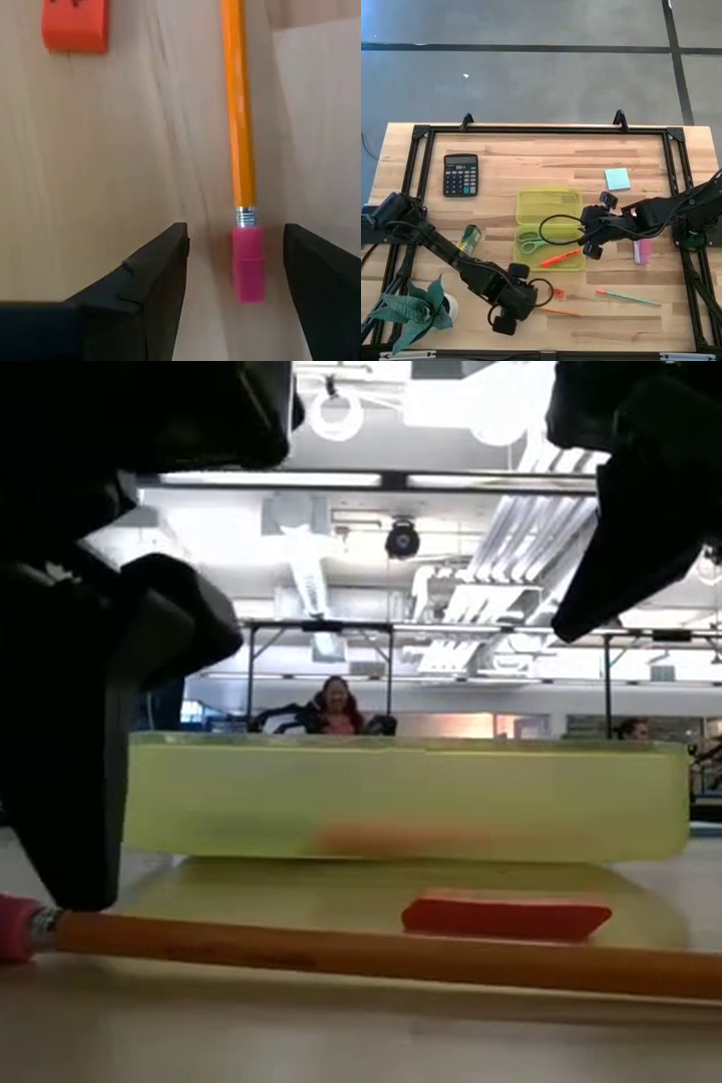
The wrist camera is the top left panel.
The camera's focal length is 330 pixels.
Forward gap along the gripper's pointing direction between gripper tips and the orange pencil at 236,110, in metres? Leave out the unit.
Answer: 0.015
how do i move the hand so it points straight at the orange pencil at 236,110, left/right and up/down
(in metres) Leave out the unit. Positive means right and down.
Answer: -0.002, -0.041
